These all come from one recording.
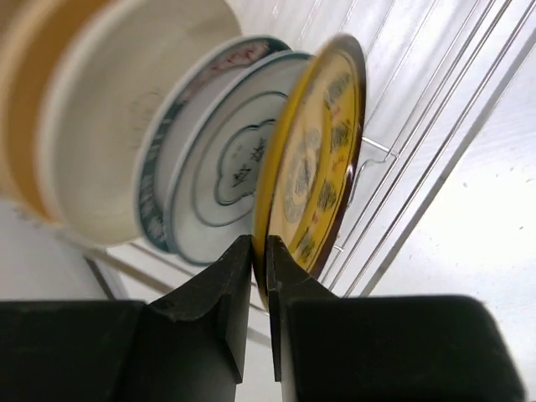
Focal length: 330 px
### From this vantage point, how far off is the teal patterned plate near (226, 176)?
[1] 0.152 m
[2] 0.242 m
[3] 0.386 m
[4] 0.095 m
[2] 0.242 m

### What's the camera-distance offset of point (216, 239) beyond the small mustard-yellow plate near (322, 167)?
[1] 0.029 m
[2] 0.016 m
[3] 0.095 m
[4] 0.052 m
[4] 0.052 m

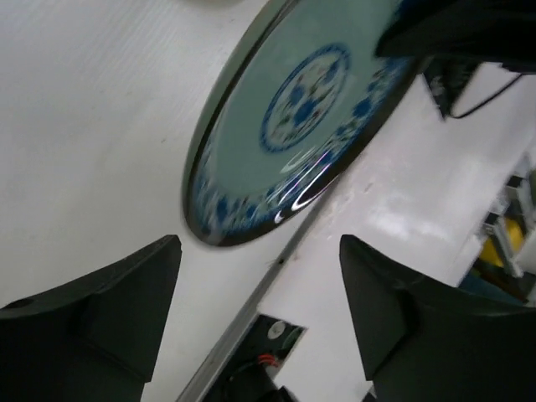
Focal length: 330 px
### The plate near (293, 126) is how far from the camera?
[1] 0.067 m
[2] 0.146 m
[2] 0.146 m

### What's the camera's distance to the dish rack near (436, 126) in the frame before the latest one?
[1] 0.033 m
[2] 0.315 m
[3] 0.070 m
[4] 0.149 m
[2] 0.315 m

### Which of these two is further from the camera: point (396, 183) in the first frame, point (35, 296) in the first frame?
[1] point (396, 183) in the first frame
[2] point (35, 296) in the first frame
[2] point (35, 296) in the first frame

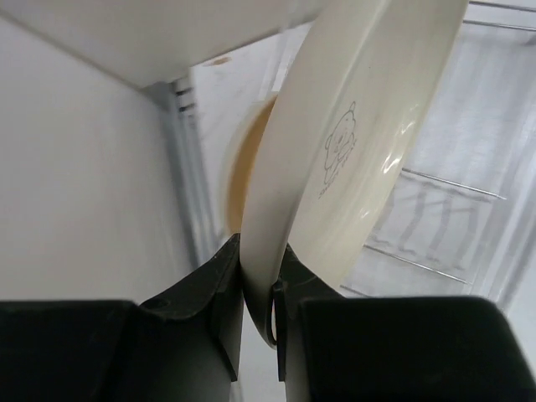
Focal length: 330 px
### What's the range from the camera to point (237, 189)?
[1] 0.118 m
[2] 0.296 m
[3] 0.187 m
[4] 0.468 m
[2] 0.296 m

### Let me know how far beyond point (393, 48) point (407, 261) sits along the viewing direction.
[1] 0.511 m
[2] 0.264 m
[2] 0.264 m

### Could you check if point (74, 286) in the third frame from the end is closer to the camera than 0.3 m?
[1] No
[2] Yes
[1] No

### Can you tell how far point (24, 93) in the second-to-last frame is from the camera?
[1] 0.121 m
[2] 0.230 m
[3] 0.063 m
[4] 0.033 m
[2] 0.230 m

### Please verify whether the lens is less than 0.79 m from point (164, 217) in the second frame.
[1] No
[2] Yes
[2] Yes

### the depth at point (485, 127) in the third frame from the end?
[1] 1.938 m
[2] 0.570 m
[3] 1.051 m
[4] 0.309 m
[4] 0.309 m

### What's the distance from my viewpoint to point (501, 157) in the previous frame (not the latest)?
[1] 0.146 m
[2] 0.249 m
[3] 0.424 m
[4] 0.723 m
[4] 0.723 m

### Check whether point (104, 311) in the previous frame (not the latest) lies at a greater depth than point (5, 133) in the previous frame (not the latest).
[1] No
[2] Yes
[1] No

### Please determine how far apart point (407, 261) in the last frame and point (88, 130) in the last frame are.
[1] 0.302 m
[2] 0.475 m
[2] 0.475 m

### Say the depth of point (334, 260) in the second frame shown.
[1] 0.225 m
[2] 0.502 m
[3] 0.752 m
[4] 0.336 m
[2] 0.502 m

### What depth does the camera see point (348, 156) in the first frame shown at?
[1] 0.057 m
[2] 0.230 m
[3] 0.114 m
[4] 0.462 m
[2] 0.230 m

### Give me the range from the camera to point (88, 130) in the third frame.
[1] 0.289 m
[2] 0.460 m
[2] 0.460 m

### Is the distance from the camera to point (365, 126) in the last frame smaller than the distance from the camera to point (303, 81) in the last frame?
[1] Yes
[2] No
[2] No

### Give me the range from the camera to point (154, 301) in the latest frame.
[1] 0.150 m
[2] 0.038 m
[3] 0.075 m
[3] 0.075 m

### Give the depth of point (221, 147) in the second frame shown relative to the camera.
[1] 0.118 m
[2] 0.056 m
[1] 0.118 m

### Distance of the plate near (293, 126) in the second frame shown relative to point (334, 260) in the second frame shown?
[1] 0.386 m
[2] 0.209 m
[1] 0.386 m

